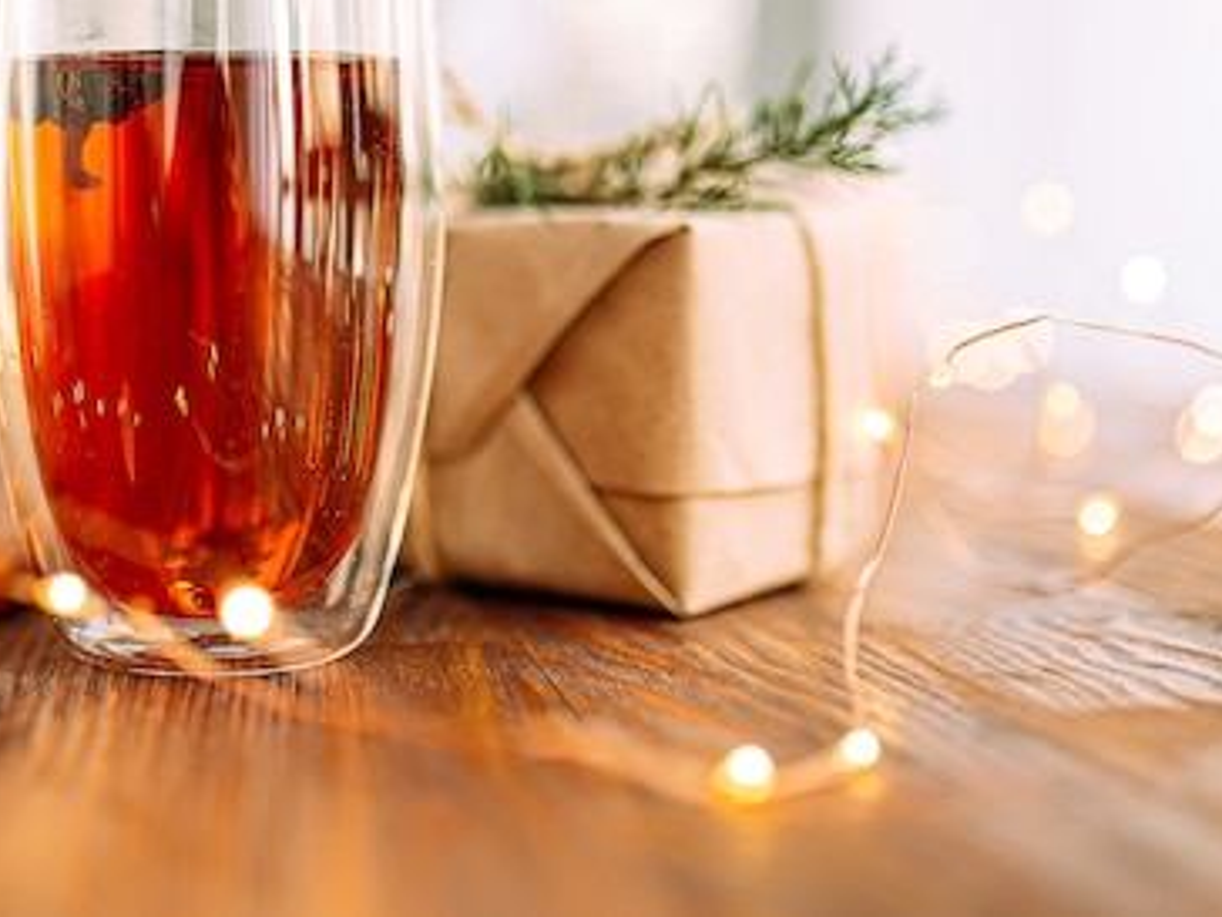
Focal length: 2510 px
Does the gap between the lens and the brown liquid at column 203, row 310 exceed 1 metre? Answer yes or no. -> No.
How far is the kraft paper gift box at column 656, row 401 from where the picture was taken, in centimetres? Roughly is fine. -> 43 centimetres.
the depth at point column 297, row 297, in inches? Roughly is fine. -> 16 inches.
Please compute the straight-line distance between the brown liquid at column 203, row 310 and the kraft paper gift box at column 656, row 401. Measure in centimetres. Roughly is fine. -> 8 centimetres.
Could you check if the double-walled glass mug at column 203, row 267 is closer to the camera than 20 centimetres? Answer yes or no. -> No.
